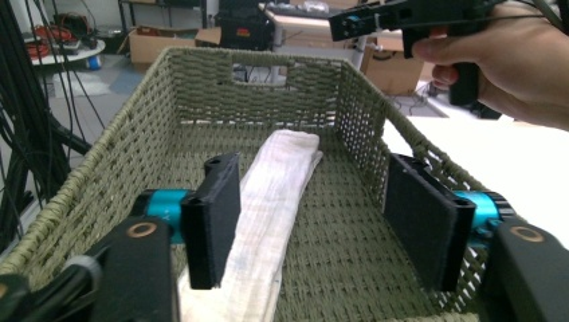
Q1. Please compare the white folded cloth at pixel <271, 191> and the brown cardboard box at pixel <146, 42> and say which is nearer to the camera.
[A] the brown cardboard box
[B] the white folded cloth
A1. B

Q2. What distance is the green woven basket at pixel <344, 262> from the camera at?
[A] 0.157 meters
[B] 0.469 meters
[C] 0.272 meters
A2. C

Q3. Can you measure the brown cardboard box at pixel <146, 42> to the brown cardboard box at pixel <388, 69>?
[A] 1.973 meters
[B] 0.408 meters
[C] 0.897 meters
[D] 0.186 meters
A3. A

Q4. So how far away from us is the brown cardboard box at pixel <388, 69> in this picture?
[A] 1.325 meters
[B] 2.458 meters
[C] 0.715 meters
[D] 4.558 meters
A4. B

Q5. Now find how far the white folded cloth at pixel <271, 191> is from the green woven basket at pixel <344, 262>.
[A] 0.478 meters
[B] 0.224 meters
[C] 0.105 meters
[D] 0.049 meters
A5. C

